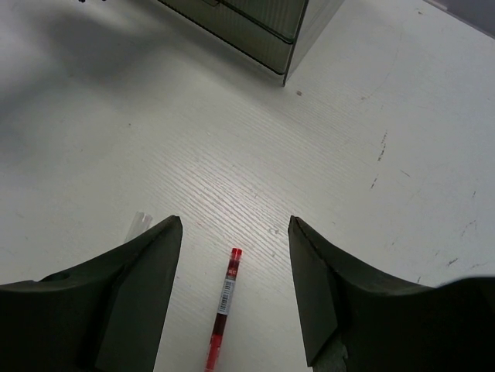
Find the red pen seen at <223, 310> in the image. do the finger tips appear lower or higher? The finger tips are higher in the image.
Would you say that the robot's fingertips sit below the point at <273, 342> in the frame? No.
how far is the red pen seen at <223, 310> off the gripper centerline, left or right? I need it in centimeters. 1.5 cm left or so.
